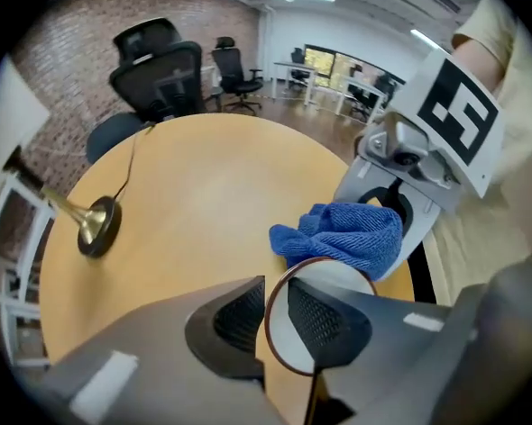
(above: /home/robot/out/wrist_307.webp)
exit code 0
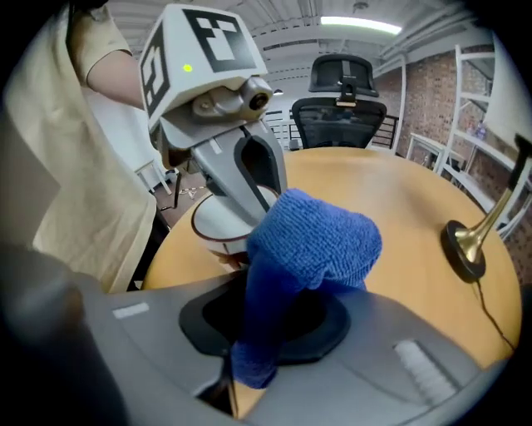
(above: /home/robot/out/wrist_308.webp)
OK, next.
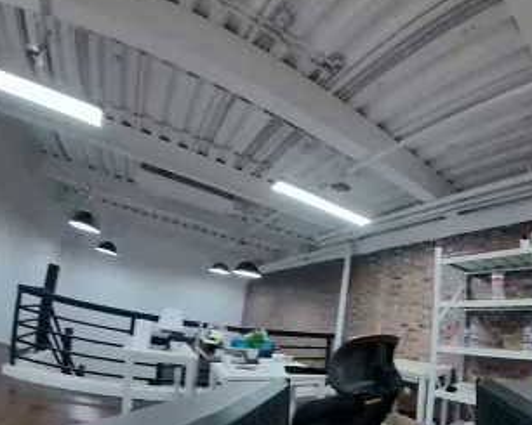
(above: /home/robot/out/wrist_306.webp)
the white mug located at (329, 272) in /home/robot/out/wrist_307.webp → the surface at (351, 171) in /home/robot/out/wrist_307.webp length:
88 millimeters.
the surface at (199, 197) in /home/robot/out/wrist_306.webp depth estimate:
4222 millimeters.
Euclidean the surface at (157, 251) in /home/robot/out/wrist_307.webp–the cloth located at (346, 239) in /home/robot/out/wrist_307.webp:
238 millimeters.
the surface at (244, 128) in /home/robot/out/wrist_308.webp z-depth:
103 millimeters.
